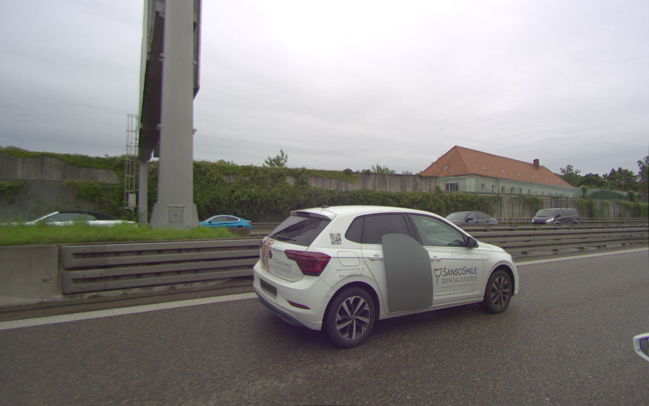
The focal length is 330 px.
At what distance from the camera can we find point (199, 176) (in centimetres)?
3401

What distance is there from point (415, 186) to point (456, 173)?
37.4 feet

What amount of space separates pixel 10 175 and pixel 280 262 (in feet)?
114

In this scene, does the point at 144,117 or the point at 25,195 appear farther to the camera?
the point at 25,195

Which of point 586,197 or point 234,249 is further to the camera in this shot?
point 586,197

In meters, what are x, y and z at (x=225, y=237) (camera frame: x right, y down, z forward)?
(-0.88, 0.27, 2.86)

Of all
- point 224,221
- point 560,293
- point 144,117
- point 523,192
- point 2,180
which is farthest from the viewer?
point 523,192

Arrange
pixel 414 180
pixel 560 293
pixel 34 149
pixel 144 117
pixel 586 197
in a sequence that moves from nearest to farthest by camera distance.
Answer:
1. pixel 560 293
2. pixel 144 117
3. pixel 34 149
4. pixel 414 180
5. pixel 586 197

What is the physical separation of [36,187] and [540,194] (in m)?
62.5

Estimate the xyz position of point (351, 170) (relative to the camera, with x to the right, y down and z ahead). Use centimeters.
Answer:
(292, -403, 3946)

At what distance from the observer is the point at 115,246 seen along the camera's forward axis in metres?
2.51

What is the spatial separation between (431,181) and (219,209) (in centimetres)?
4232

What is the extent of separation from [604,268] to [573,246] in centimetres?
519

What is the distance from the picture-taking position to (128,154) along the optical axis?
29.6m

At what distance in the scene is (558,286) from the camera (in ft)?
20.9

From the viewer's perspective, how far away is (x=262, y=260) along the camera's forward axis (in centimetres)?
302

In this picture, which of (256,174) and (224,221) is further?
(256,174)

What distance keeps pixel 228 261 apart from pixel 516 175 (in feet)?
216

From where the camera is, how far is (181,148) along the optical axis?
7.48 meters

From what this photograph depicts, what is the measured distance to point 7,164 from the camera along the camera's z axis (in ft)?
88.2

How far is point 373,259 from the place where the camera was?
3.66 meters

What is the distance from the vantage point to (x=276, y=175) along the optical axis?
3660 centimetres

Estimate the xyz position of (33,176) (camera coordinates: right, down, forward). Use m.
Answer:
(-24.50, -2.34, 27.80)
